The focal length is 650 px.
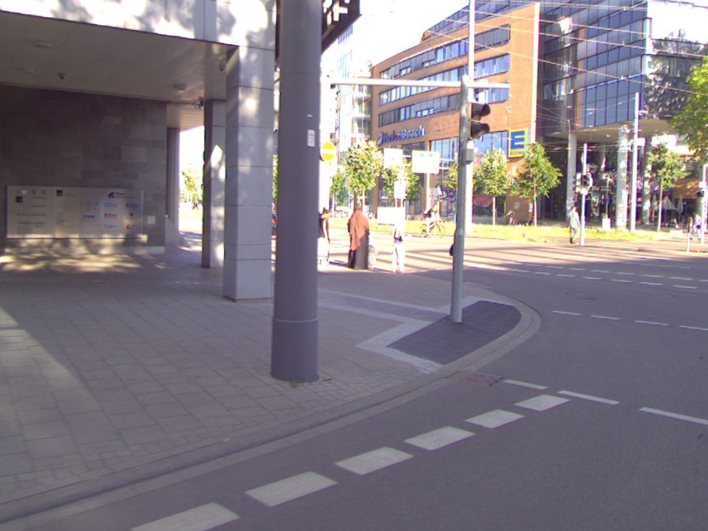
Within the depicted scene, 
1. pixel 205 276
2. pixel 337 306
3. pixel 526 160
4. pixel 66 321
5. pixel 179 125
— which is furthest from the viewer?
pixel 526 160

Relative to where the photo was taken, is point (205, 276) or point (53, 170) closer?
point (205, 276)

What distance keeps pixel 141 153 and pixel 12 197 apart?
12.1ft

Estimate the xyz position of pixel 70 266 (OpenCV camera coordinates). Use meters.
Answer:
(-5.82, 0.03, 12.84)

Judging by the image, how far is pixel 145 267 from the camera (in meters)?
13.6

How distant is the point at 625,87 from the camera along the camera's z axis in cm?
6268

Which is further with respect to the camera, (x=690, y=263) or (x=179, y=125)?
(x=179, y=125)

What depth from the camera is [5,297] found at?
28.3ft

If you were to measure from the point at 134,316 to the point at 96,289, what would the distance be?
220 cm

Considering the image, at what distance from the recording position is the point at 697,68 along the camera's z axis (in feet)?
166

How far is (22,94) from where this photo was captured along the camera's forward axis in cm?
1626

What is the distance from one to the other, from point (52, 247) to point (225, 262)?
9.07m

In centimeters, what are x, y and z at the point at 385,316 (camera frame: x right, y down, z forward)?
(44, 70, 958)

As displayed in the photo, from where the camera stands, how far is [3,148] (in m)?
16.1

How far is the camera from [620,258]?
22465mm

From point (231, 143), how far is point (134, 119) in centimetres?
925

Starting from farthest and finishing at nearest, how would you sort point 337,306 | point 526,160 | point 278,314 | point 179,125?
point 526,160, point 179,125, point 337,306, point 278,314

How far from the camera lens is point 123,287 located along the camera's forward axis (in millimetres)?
10431

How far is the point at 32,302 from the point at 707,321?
987cm

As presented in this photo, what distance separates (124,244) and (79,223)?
4.62 ft

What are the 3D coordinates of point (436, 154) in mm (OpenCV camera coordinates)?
(8725, -11406, 69884)

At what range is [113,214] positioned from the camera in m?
17.7

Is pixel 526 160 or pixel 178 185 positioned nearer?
pixel 178 185
